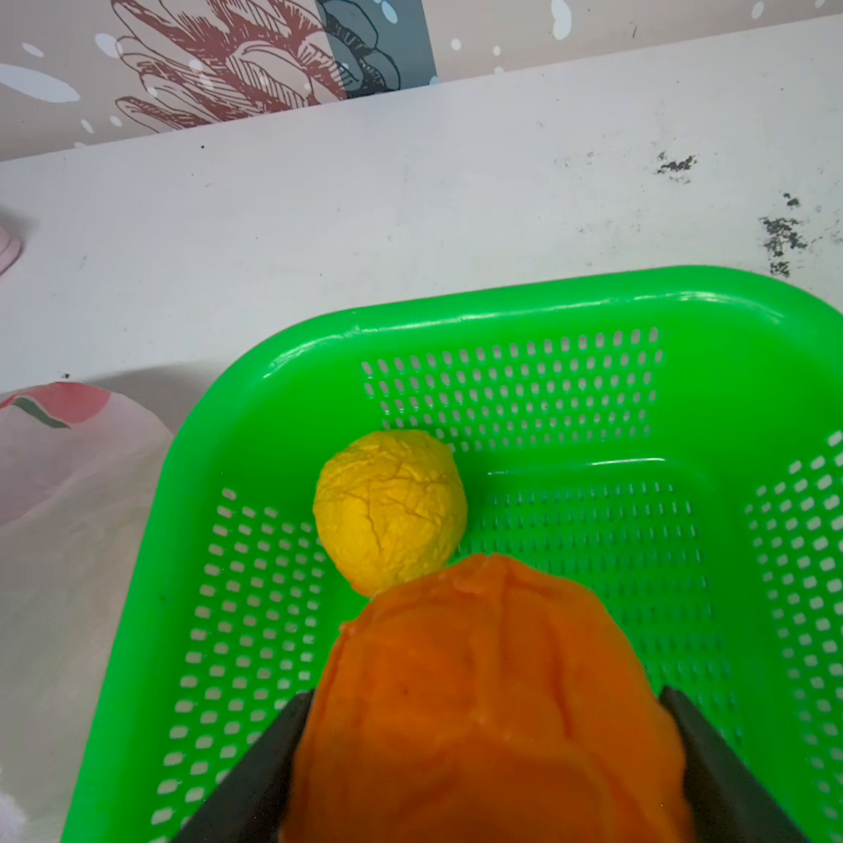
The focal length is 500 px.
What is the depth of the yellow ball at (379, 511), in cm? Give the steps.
Physical size ≈ 6.5 cm
Edges: (318, 536), (461, 479)
Apparent size = √((461 − 318)² + (536 − 479)²) = 154 px
Depth = focal length × physical size / apparent size = 500 × 6.5 / 154 = 21.1 cm
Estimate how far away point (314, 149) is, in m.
0.429
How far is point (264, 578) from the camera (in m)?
0.213
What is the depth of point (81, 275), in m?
0.404
